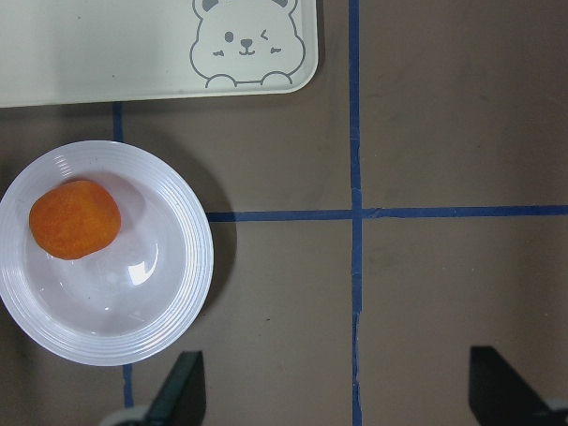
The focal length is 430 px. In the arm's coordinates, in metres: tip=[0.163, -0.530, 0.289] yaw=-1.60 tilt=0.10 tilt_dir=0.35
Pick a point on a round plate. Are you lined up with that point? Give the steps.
Round plate: pixel (111, 306)
Going straight down, the gripper lands at: (325, 257)
Error right in the image: about -0.222 m
Error up in the image: about -0.047 m
Image right, in the arm's axes = (cos(yaw), sin(yaw)) = (cos(-1.60), sin(-1.60)) = (-0.029, -1.000)
Image up, in the arm's axes = (-sin(yaw), cos(yaw)) = (1.000, -0.029)
Move = error right * image right + error up * image up = -0.222 * (-0.029, -1.000) + (-0.047) * (1.000, -0.029) = (-0.041, 0.223) m
Target = tip + move = (0.163, -0.530) + (-0.041, 0.223) = (0.122, -0.307) m
Length of the move = sqrt((-0.041)^2 + 0.223^2) = 0.227 m
Lined up (within 0.02 m)? 0.227 >= 0.02, so no
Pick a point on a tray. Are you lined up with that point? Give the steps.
Tray: pixel (84, 39)
Going straight down, the gripper lands at: (325, 257)
Error right in the image: about -0.239 m
Error up in the image: about 0.226 m
Image right, in the arm's axes = (cos(yaw), sin(yaw)) = (cos(-1.60), sin(-1.60)) = (-0.029, -1.000)
Image up, in the arm's axes = (-sin(yaw), cos(yaw)) = (1.000, -0.029)
Move = error right * image right + error up * image up = -0.239 * (-0.029, -1.000) + 0.226 * (1.000, -0.029) = (0.233, 0.232) m
Target = tip + move = (0.163, -0.530) + (0.233, 0.232) = (0.396, -0.298) m
Length of the move = sqrt(0.233^2 + 0.232^2) = 0.329 m
Lined up (within 0.02 m)? 0.329 >= 0.02, so no
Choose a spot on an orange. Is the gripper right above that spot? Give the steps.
Orange: pixel (76, 217)
Going straight down, the gripper lands at: (325, 257)
Error right in the image: about -0.219 m
Error up in the image: about 0.048 m
Image right, in the arm's axes = (cos(yaw), sin(yaw)) = (cos(-1.60), sin(-1.60)) = (-0.029, -1.000)
Image up, in the arm's axes = (-sin(yaw), cos(yaw)) = (1.000, -0.029)
Move = error right * image right + error up * image up = -0.219 * (-0.029, -1.000) + 0.048 * (1.000, -0.029) = (0.054, 0.218) m
Target = tip + move = (0.163, -0.530) + (0.054, 0.218) = (0.217, -0.312) m
Length of the move = sqrt(0.054^2 + 0.218^2) = 0.225 m
Lined up (within 0.02 m)? 0.225 >= 0.02, so no
